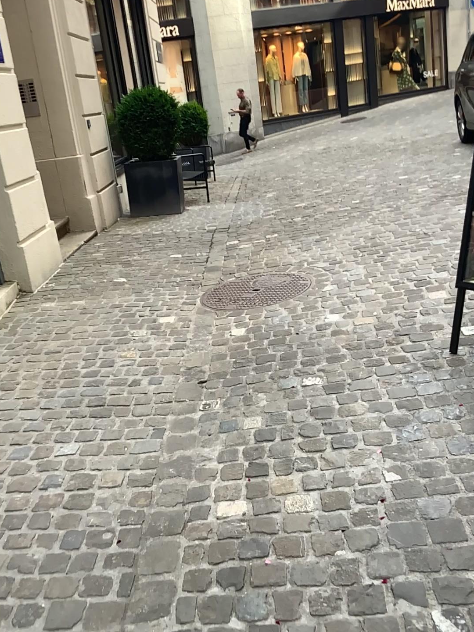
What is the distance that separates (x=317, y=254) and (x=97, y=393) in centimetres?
211

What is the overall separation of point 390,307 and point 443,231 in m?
1.39

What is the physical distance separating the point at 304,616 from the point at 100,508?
0.83m

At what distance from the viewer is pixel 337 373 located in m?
2.96

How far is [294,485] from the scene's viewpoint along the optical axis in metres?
2.28

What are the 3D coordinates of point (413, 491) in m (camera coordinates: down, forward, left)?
(0.53, 2.13, -0.53)

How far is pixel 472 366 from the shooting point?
2.79 meters

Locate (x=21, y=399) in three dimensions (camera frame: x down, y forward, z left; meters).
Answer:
(0.38, 3.15, 0.98)

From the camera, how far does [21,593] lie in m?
1.98

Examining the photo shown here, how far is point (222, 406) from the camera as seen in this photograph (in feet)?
9.43

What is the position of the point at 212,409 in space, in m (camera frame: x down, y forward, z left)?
(0.38, 2.86, 0.10)

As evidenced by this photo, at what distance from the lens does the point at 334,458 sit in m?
2.37

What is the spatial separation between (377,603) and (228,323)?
7.01ft

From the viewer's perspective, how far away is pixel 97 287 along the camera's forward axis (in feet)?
15.4

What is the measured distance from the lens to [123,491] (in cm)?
239

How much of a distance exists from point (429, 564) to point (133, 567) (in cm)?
83

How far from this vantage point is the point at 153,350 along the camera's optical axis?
355 cm
